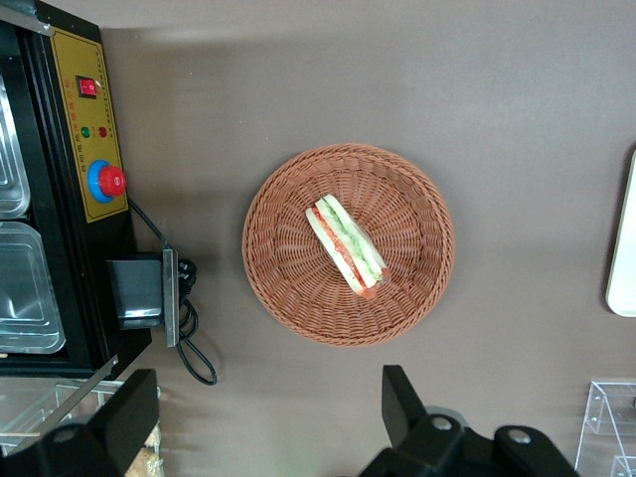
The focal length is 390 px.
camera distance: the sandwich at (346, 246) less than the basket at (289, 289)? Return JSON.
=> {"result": true}
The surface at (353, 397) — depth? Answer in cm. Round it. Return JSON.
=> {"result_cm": 66}
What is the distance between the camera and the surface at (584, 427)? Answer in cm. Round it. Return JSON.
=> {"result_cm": 64}
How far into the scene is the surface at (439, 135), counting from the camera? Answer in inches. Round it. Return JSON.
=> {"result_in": 21}
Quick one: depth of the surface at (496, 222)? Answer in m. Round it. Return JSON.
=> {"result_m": 0.56}
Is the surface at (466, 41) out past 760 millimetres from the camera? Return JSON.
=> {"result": false}
